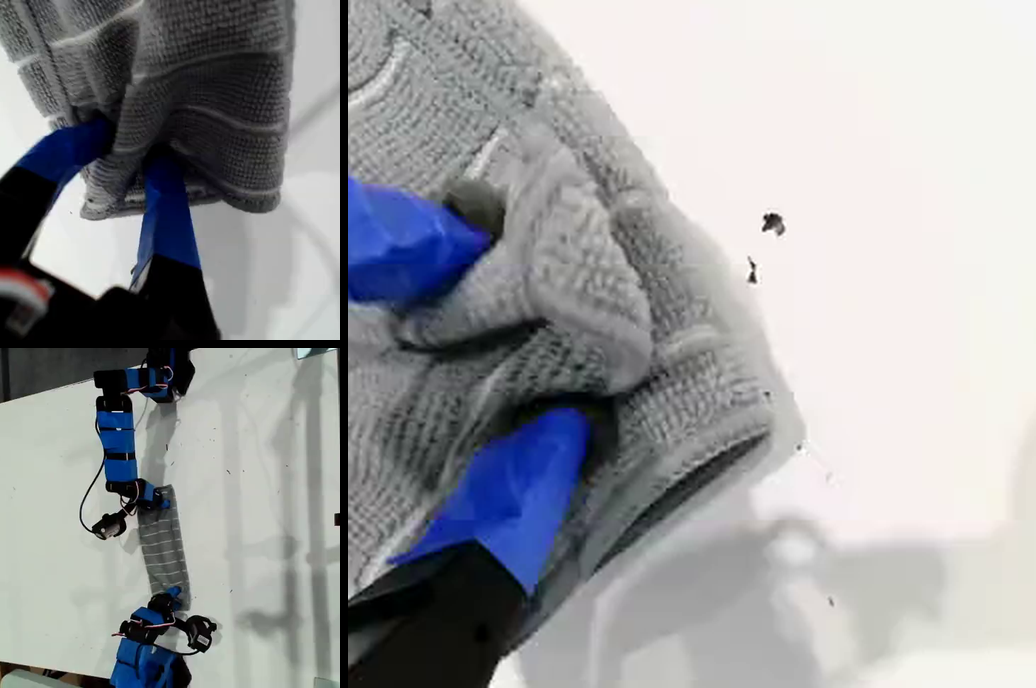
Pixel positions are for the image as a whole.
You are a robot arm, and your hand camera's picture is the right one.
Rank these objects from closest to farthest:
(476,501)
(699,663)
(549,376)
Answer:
(476,501)
(549,376)
(699,663)

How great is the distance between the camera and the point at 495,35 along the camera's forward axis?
15.3 cm

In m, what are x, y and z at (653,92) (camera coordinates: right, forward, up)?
(-0.007, 0.159, 0.044)

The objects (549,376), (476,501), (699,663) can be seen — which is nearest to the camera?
(476,501)

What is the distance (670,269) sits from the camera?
0.149m

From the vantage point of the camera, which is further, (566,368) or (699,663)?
(699,663)

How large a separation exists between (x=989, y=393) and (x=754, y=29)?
0.227ft

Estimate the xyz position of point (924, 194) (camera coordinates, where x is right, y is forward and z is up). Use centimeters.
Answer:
(3.6, 14.2, 2.3)

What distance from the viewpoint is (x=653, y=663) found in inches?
7.16

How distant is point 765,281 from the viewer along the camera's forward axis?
0.156 m

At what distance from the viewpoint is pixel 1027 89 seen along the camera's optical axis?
13.3cm

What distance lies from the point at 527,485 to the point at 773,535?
0.188 feet

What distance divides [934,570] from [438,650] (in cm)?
8.8

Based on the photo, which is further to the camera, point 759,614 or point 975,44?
point 759,614

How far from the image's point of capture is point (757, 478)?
164mm

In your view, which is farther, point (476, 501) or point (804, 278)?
point (804, 278)

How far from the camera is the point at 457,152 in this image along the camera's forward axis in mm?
154

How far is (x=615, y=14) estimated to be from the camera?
159 mm

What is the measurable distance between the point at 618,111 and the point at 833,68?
0.130 feet

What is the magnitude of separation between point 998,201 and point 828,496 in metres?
0.057

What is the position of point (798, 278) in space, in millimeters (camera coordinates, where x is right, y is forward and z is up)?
(18, 154, 11)

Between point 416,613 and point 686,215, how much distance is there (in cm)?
8.8

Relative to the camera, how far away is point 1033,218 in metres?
0.136
